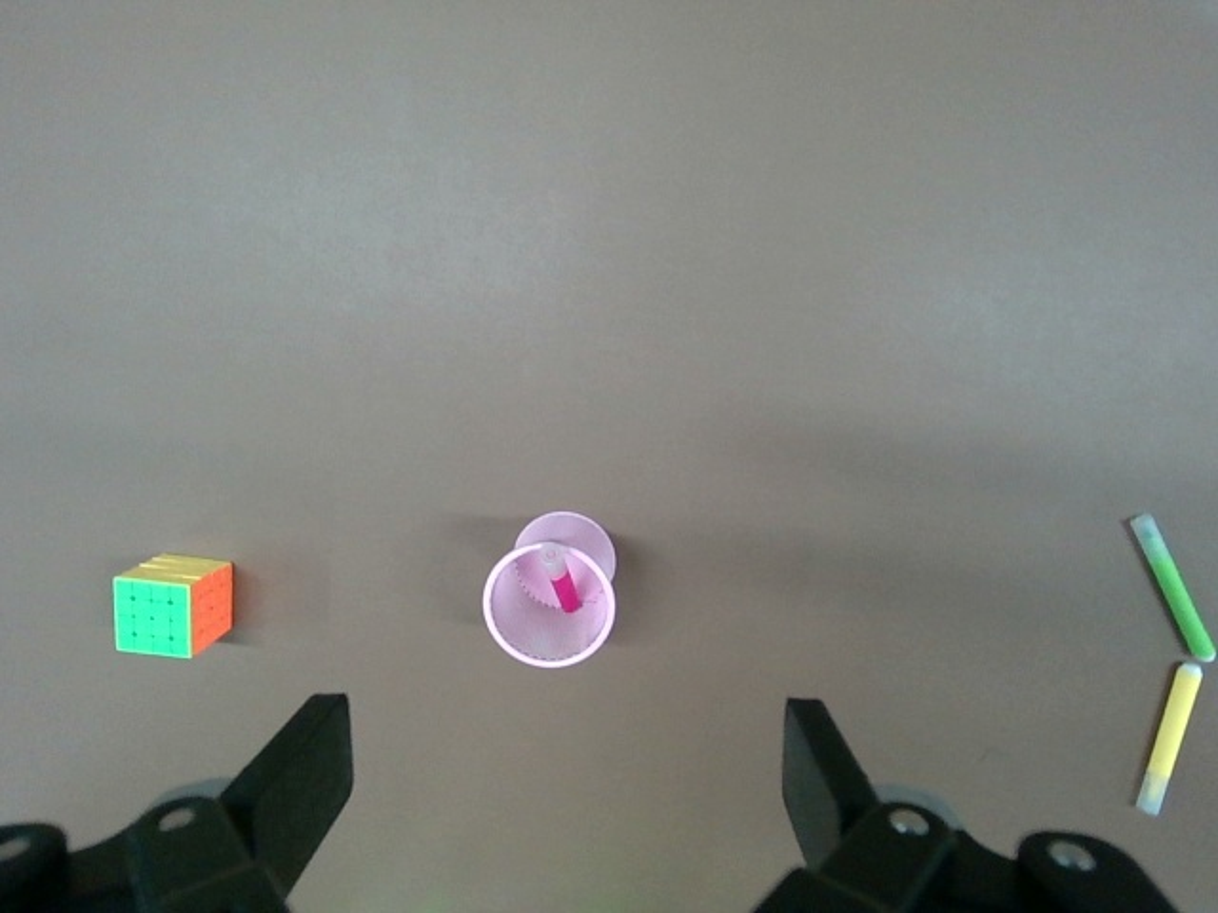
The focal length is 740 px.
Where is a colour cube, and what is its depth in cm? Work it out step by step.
Location: (172, 600)
Edges: (171, 655), (174, 556)
Apparent size = √((174 - 171)² + (655 - 556)²) = 99 px
True size ≈ 8.0 cm
Depth = focal length · true size / apparent size = 740 · 8.0 / 99 = 59.8 cm
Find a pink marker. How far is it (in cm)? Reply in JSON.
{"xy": [552, 556], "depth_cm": 48.0}
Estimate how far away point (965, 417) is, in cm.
56.1
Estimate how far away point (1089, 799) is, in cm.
61.4
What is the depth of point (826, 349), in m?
0.556
